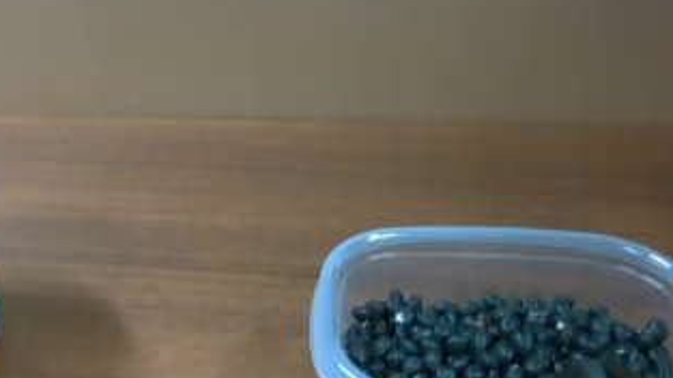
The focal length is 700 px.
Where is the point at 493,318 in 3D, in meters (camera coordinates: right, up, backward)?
(0.067, -0.056, -0.320)

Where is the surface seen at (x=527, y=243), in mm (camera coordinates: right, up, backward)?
(88, -25, -344)

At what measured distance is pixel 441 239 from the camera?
0.34 m

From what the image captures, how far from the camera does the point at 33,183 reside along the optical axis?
0.52 meters

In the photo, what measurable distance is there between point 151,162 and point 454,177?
0.24m

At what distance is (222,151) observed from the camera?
579 millimetres

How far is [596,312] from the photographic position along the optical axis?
33.2cm

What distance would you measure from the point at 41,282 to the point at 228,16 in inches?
11.30

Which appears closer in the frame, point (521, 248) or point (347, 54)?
point (521, 248)

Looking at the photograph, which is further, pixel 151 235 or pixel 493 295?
pixel 151 235

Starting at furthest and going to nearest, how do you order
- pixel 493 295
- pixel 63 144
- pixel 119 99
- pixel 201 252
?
pixel 119 99 > pixel 63 144 > pixel 201 252 > pixel 493 295

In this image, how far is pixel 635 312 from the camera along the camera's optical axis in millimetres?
338

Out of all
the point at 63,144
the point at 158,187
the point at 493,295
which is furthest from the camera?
the point at 63,144

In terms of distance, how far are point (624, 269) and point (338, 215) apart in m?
0.20

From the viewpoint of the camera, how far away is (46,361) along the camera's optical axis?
0.36 meters

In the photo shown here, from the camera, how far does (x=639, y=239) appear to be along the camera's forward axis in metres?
0.48

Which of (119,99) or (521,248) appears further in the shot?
(119,99)

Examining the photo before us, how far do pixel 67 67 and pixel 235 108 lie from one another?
0.528ft

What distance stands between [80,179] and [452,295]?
1.035 feet

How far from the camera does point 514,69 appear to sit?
24.32 inches

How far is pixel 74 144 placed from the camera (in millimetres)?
580

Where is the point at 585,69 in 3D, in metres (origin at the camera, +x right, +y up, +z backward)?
(0.209, 0.103, -0.618)

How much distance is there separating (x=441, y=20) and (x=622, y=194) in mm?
196
